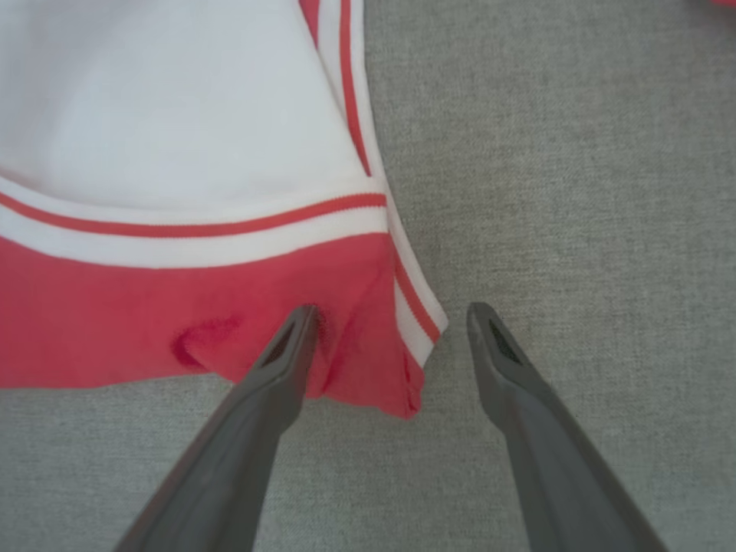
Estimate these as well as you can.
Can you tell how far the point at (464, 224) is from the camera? 111 millimetres
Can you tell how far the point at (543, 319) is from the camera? 105 millimetres
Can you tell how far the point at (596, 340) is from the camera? 102 millimetres
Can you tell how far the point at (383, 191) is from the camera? 113 millimetres
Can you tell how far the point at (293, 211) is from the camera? 117 millimetres
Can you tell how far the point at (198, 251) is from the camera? 122 millimetres
